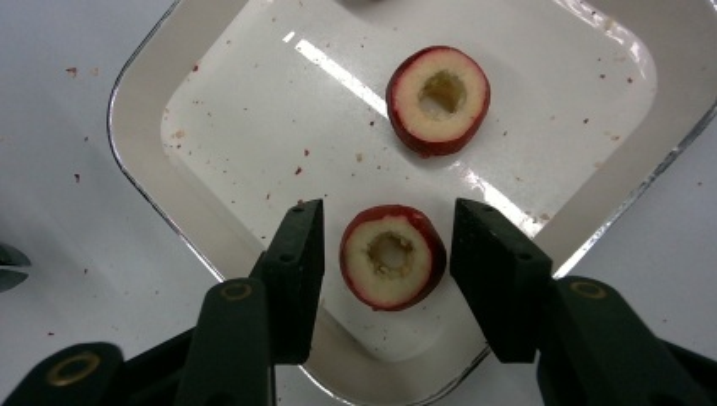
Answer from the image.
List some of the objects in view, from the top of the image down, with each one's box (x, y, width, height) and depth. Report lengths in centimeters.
1. white enamel tray: [108, 0, 609, 404], 13.8 cm
2. cored red apple: [386, 46, 104, 111], 10.8 cm
3. cored red apple: [340, 205, 106, 106], 10.5 cm

